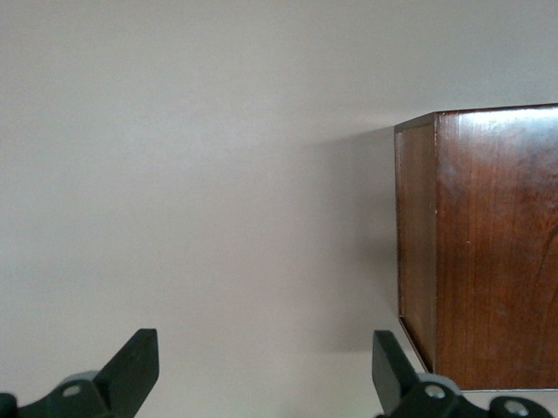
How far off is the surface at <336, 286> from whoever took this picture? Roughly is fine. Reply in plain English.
Its depth is about 661 mm.
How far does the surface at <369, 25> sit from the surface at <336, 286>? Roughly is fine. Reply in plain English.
About 448 mm apart.
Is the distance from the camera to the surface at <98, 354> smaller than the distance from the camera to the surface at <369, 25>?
No
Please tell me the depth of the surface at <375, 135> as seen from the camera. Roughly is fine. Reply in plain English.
Looks like 617 mm.
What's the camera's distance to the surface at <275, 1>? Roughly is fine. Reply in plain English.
Estimated at 603 mm.
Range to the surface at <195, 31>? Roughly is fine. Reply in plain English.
623 mm.
